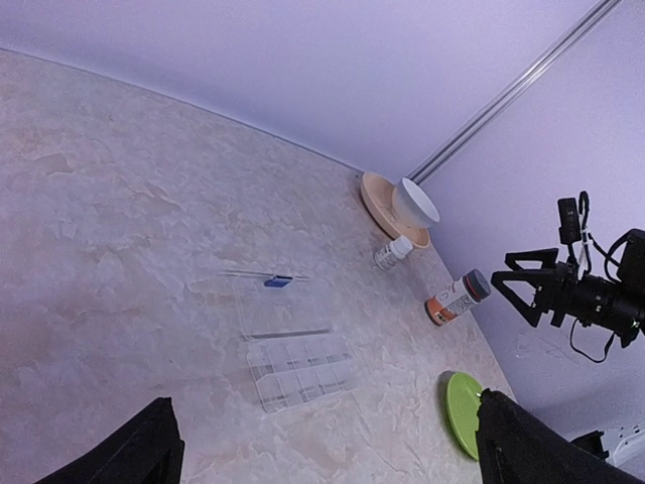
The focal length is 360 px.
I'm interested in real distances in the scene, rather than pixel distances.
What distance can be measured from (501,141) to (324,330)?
28.23 inches

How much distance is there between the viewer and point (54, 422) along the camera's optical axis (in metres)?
0.158

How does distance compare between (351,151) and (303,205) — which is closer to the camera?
(303,205)

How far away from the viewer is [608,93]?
613mm

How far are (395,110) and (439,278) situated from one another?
0.374m

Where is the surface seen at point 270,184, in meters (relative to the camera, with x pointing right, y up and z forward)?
(-0.077, 0.084, 0.506)

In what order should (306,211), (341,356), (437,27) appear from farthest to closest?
(437,27) > (306,211) > (341,356)

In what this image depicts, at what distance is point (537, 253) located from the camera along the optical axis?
0.403 metres

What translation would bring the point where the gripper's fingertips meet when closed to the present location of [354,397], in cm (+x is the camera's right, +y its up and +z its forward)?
(3.1, -11.4, 25.9)

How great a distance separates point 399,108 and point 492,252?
40.9cm

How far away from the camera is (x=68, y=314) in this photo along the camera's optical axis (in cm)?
20.8

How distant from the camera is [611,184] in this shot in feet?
2.006

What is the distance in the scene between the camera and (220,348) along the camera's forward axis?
287 millimetres

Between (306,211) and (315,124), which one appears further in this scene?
(315,124)

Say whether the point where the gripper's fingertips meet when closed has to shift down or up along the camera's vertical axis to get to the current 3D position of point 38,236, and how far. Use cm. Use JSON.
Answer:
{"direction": "up", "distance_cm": 5.6}

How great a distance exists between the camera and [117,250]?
0.271m

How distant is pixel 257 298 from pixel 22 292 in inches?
8.76

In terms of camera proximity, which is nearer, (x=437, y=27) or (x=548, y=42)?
(x=437, y=27)

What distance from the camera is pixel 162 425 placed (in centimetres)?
8.4

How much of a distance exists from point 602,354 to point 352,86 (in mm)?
776

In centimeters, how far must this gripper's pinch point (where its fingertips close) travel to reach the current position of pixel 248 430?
19.7

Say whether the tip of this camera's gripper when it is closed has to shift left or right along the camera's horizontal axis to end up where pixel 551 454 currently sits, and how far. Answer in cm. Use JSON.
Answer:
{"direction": "right", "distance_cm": 4.8}

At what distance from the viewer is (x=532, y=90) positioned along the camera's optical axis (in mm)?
756

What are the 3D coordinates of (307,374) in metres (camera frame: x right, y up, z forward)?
(-0.015, -0.129, 0.333)

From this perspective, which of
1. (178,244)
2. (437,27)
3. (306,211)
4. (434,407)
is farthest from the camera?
(437,27)

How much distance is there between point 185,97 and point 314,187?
263mm

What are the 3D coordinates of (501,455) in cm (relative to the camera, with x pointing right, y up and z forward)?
(4.9, -5.9, 7.8)
